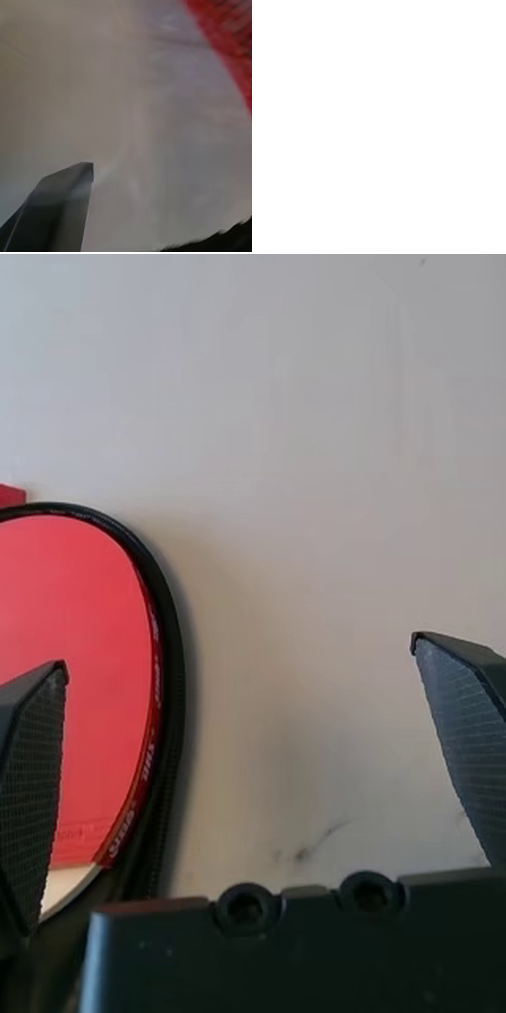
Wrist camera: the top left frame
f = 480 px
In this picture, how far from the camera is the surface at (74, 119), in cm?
20.7 cm
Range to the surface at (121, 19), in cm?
22.1 cm
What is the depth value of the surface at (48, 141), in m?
0.203 m
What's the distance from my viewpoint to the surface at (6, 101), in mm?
200 mm
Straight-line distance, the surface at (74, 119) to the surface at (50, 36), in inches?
1.4 in
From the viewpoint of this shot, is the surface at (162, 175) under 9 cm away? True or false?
False
